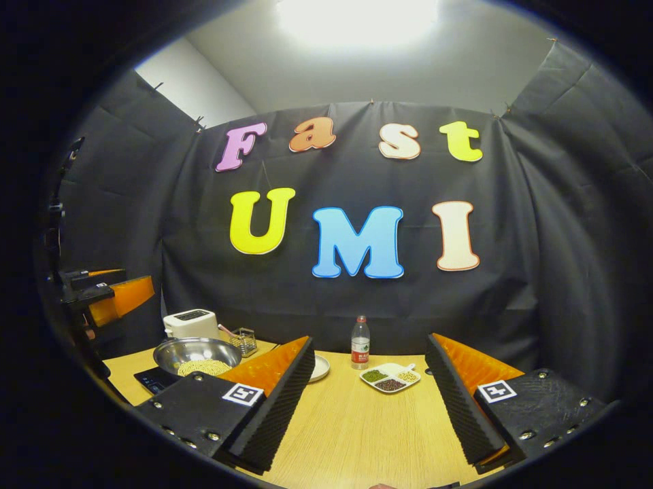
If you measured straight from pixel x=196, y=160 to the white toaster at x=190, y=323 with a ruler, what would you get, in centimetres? 101.0 centimetres.
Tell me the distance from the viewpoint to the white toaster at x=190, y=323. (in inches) 23.4 inches.
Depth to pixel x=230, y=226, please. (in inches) 36.4 inches.
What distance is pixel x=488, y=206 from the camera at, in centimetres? 64.9 centimetres.
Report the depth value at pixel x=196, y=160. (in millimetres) 1041 millimetres.
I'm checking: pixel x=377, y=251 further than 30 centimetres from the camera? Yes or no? Yes.
